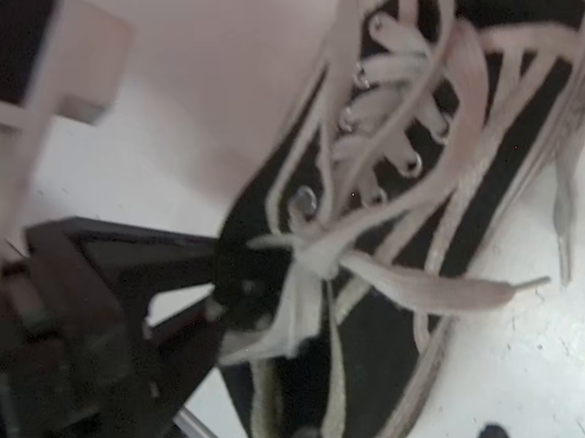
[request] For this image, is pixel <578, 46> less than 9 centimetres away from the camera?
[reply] No.
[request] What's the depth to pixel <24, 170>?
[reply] 15.8 centimetres.
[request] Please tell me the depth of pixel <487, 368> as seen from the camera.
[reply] 21.7 centimetres.
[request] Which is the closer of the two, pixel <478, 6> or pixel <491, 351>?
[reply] Pixel <478, 6>.
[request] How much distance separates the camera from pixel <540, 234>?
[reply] 19.2 centimetres.
